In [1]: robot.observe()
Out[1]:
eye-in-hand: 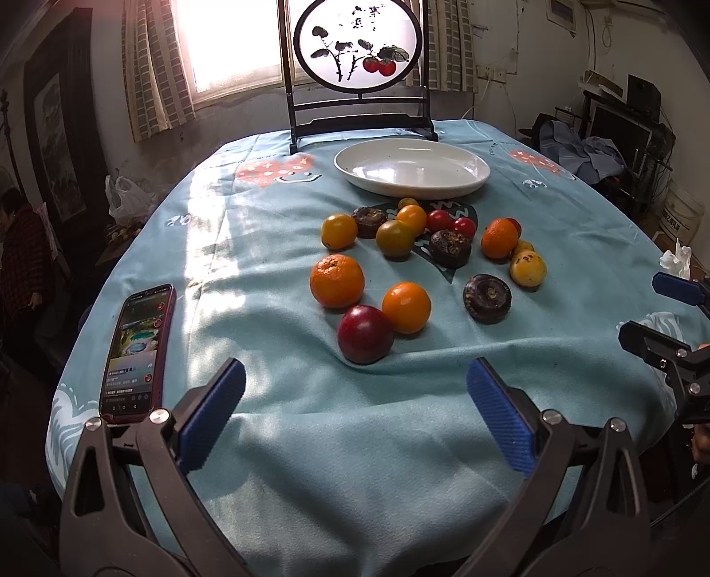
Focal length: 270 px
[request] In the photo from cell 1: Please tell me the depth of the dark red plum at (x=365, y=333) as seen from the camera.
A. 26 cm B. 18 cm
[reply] B. 18 cm
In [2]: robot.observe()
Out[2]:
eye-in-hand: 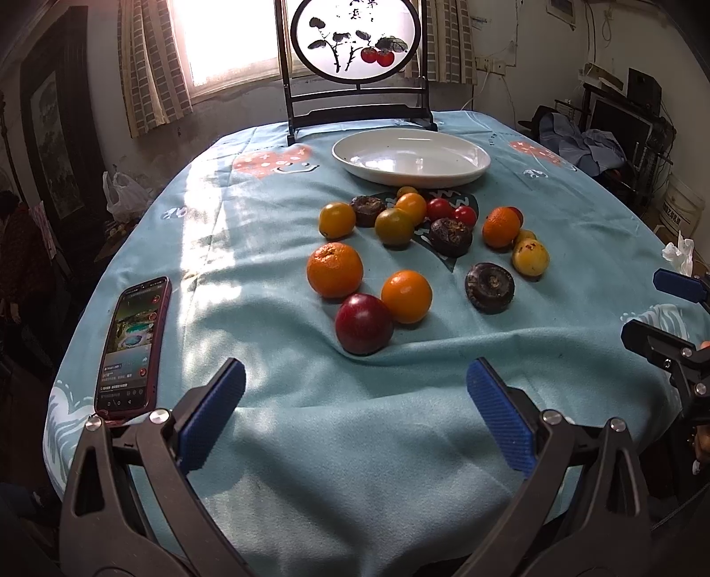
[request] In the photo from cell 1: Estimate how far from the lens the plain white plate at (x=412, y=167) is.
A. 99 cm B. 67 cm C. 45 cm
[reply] C. 45 cm
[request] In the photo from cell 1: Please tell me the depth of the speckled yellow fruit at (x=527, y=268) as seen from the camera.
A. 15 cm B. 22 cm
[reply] B. 22 cm
